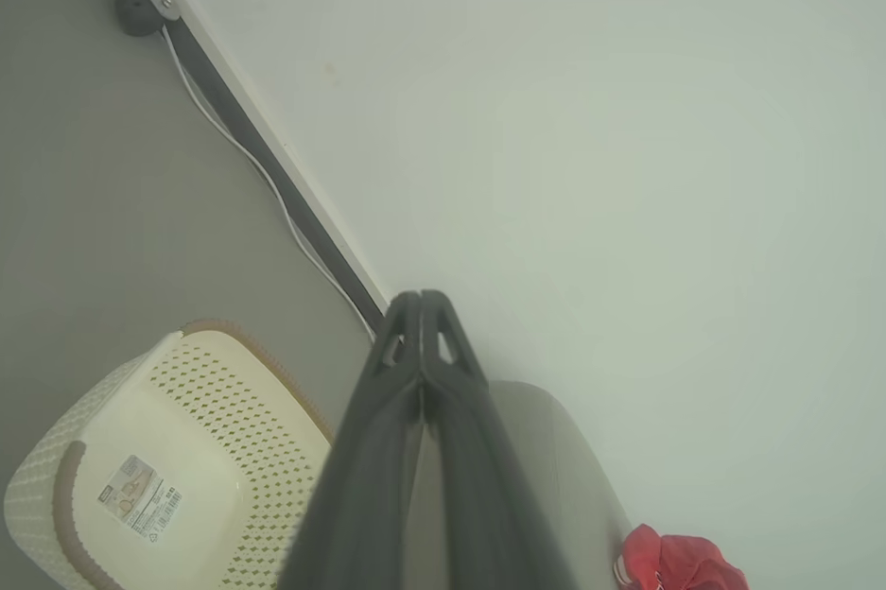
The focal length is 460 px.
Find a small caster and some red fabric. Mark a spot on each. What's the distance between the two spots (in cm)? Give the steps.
Small caster: pixel (140, 21), depth ≈ 63.7 cm
Red fabric: pixel (674, 563), depth ≈ 61.4 cm
Gap in the image plane ≈ 106.4 cm
Depth gap = 63.7 − 61.4 = 2.3 cm
Straight-line distance = √(gap in the image plane² + depth gap²) = √(106.4² + 2.3²) = 106.4 cm
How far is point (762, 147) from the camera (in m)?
0.640
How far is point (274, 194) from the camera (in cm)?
82.3
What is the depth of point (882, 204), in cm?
64.5
